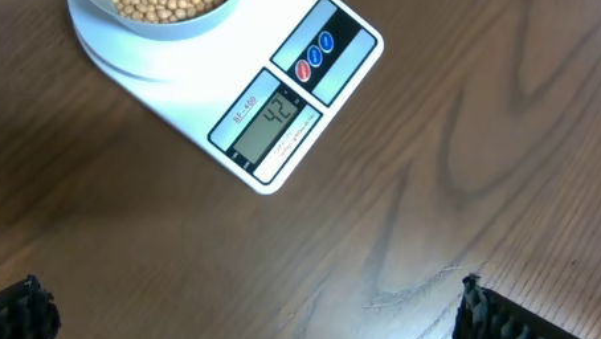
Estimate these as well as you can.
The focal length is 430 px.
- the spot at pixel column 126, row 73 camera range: 11 inches
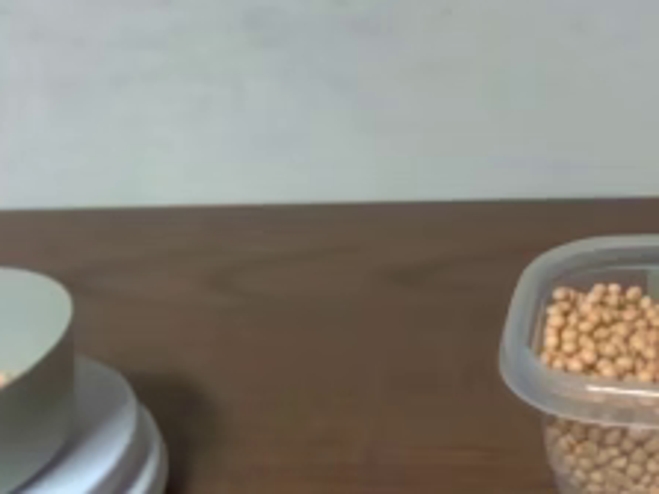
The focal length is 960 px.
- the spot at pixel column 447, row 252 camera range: 22 inches
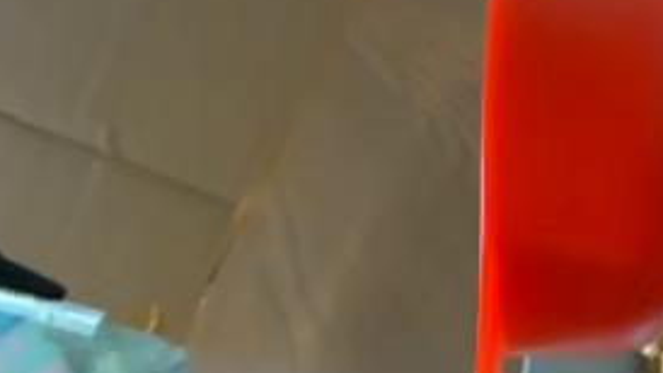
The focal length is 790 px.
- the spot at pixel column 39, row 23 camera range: 36 inches
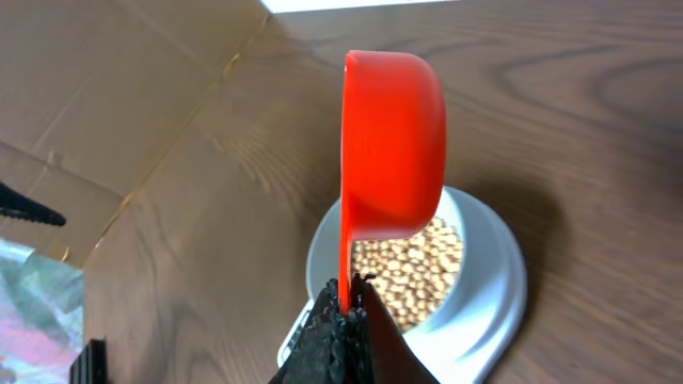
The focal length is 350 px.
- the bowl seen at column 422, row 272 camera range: 10 inches
